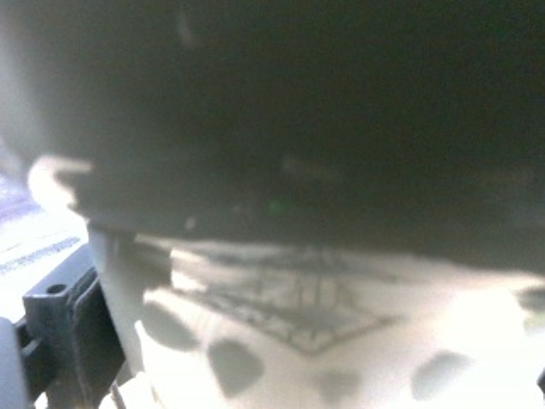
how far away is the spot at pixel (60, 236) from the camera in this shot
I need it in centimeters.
146.2 centimeters

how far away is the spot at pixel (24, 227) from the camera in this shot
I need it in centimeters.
152.2 centimeters

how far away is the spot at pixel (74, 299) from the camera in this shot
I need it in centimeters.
6.6 centimeters

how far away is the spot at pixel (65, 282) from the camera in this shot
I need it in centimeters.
6.9 centimeters

